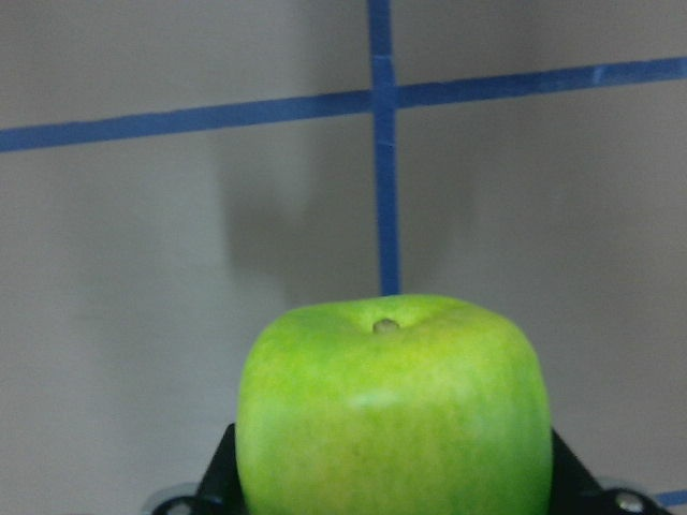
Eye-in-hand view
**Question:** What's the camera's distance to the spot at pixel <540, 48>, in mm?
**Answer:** 224mm from the camera.

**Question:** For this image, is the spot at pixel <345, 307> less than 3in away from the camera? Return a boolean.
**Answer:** false

